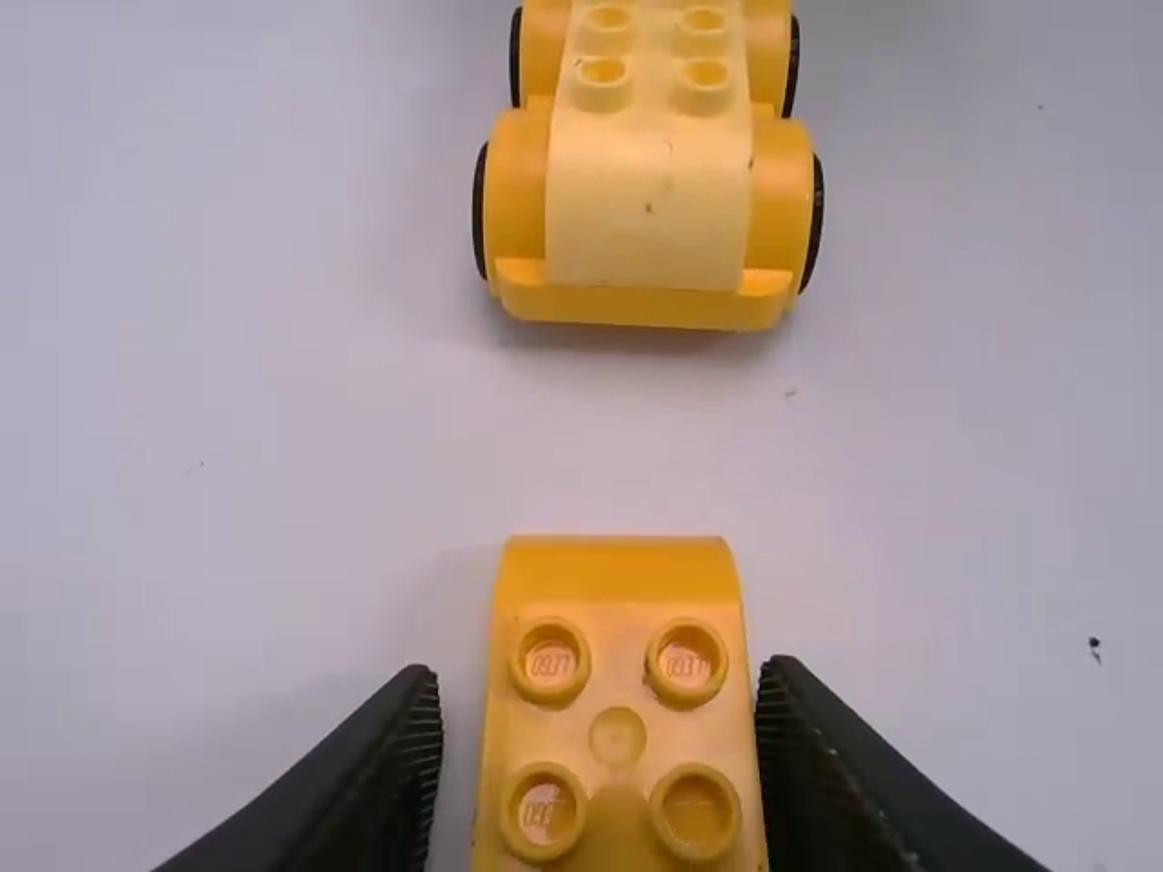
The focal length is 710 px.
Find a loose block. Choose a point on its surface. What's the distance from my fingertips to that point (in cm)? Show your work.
Where the fingertips would meet: at (600, 700), depth ≈ 9.5 cm
Loose block: at (618, 738), depth ≈ 8.0 cm
Ahead = object depth − fingertip depth = 8.0 − 9.5 = -1.5 cm
Right of the fingertips ≈ 0.2 cm
Down from the fingertips ≈ -0.1 cm
Total distance = √(ahead² + right² + down²) = √((-1.5)² + 0.2² + (-0.1)²) = 1.5 cm
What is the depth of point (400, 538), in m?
0.117
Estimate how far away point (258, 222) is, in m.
0.156
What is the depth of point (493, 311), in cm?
14.2
